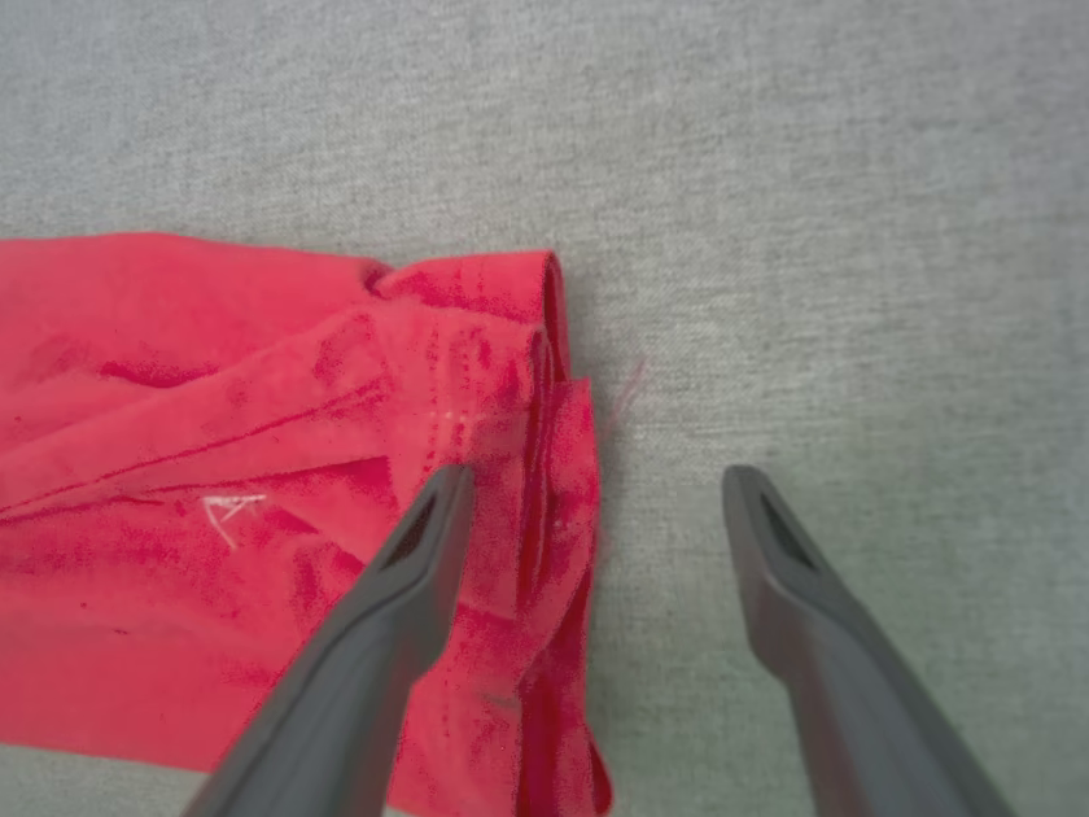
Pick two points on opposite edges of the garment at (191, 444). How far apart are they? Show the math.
Real span ≈ 12.1 cm
Endpoints: (176, 765), (201, 242)
Apparent span = √((201 - 176)² + (765 - 242)²) = 524 px
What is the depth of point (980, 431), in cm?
11.0
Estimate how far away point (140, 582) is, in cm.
14.2
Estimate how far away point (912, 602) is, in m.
0.112
